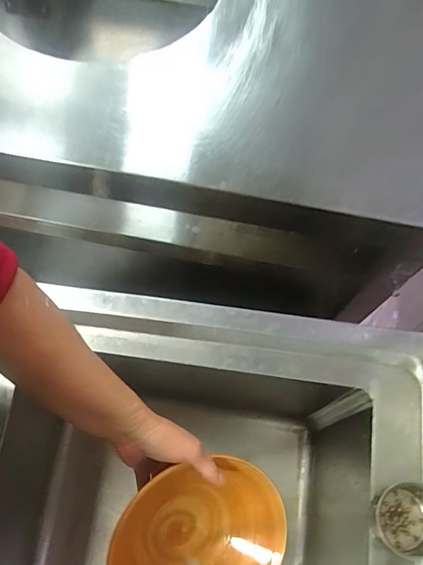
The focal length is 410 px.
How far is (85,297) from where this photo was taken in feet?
1.60

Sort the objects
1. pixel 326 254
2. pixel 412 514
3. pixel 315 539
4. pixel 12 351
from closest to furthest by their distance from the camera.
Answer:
pixel 12 351, pixel 412 514, pixel 315 539, pixel 326 254

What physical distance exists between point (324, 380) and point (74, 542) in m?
0.44

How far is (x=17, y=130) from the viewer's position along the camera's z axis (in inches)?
21.50

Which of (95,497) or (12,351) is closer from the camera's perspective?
(12,351)

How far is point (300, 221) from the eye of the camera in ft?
1.82

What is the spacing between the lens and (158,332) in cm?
47.7

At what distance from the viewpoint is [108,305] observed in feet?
1.59

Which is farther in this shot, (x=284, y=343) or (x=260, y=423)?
(x=260, y=423)

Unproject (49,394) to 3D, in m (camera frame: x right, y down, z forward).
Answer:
(-0.146, 0.104, 0.342)

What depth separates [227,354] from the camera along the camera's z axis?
1.538 ft

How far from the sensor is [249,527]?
419 mm

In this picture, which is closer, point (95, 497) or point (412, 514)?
point (412, 514)

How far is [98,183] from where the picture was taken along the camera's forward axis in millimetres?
547

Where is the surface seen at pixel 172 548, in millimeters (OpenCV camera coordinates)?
(-44, 301, 397)

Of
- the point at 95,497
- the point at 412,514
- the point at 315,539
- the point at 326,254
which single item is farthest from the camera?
the point at 326,254

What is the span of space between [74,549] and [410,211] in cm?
64.1

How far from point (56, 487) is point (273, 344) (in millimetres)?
397

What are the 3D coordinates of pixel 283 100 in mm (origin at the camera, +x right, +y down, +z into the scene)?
(83, -204, 606)

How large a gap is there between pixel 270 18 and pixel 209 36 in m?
0.09

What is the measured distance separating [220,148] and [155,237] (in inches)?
8.10

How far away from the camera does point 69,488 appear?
0.56 metres

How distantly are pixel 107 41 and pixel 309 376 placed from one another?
80.1 centimetres
